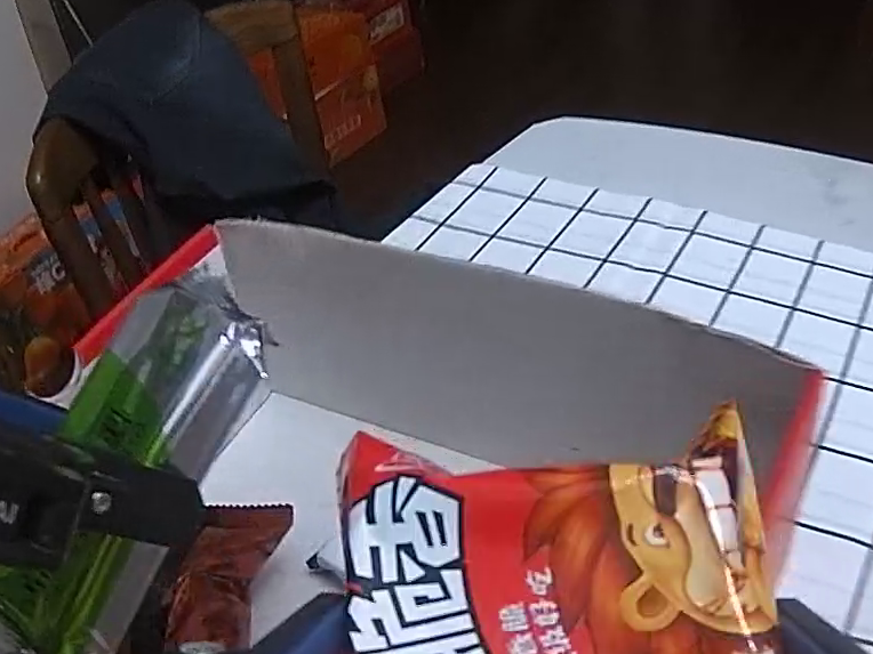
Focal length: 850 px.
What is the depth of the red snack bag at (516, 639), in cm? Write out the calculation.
Actual size ≈ 6.7 cm
Endpoints: (345, 653), (776, 619)
Apparent size = sqrt((776 - 345)^2 + (653 - 619)^2) = 432 px
Distance from the camera = focal length * actual size / apparent size = 850 * 6.7 / 432 = 13.2 cm
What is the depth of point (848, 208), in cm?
52.3
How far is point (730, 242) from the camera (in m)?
0.500
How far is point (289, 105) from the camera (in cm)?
99.9
